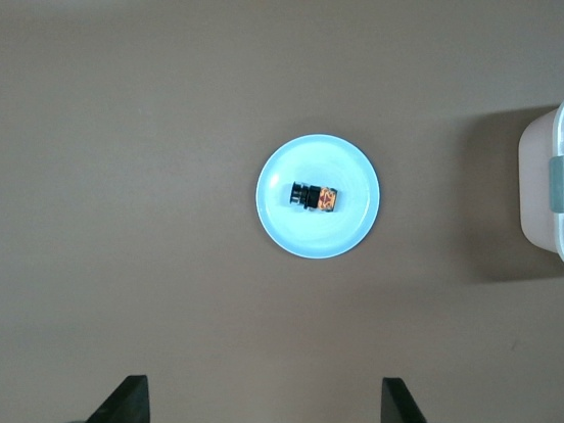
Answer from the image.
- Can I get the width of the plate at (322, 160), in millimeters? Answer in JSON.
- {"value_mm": 185}
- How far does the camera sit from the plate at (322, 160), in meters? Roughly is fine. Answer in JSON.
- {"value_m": 0.60}
